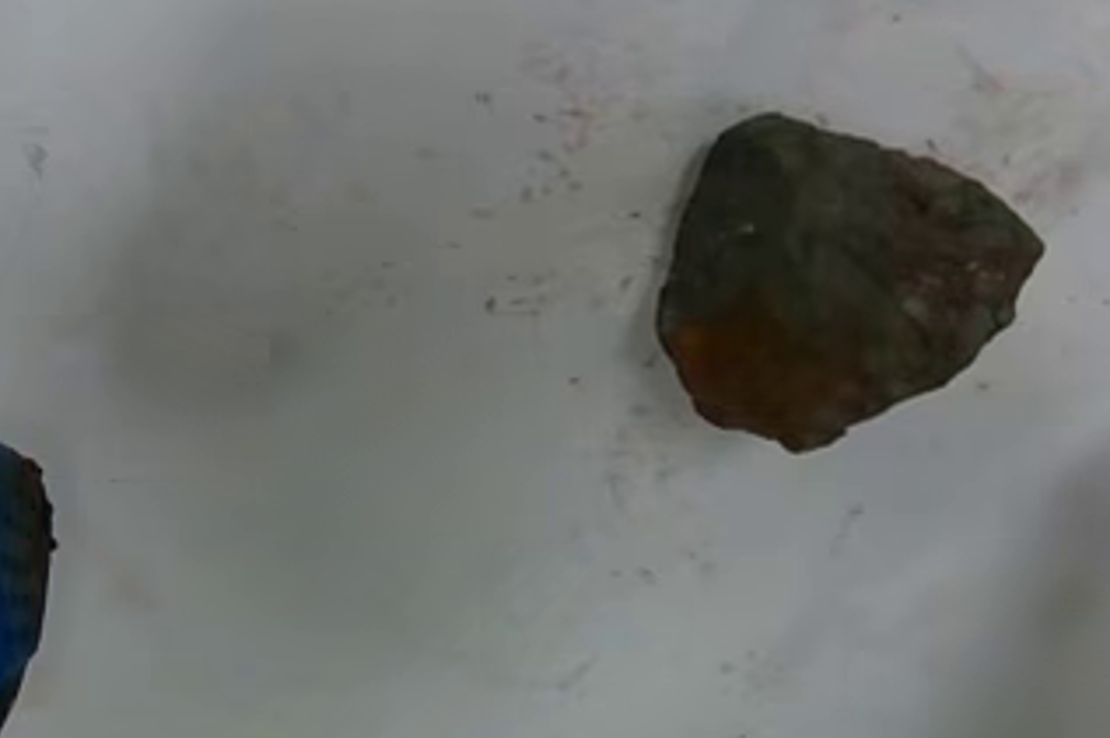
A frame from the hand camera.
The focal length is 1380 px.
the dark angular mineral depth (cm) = 10.3
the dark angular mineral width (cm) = 2.6
